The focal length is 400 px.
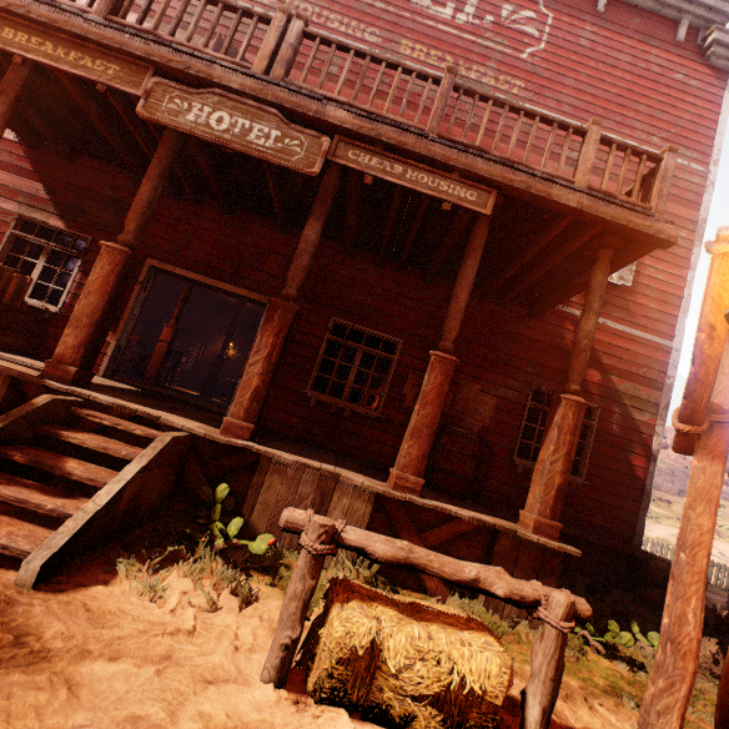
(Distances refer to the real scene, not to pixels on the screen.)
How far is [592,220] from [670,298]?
16.3 feet

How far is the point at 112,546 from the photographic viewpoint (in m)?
3.13

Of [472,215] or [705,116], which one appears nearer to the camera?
[472,215]

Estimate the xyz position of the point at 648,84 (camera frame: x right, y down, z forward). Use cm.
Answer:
(622, -612, 883)

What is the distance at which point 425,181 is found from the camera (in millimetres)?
4551

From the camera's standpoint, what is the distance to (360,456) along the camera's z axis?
23.6 feet

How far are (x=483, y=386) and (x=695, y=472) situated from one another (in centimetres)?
503

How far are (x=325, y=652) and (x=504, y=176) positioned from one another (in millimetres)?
4777

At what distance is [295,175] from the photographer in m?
6.11

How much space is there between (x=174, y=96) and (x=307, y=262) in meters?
2.22

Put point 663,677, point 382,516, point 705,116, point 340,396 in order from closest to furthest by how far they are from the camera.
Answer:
point 663,677, point 382,516, point 705,116, point 340,396

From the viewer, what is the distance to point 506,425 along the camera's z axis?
7.45 meters

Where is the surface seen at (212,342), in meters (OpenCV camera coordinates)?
(-7.25, -1.02, 19.24)

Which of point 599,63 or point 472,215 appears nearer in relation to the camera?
point 472,215

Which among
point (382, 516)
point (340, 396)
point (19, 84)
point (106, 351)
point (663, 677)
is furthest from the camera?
point (340, 396)

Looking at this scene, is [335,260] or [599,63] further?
[599,63]

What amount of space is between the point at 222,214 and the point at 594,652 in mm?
8647

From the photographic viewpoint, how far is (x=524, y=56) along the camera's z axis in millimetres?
8726

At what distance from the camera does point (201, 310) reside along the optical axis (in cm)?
1936

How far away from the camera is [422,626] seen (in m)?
2.37

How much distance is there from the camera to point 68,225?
749 cm

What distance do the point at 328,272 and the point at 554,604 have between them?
649 cm

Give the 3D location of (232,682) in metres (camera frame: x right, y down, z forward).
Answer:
(-0.71, 1.72, 2.12)
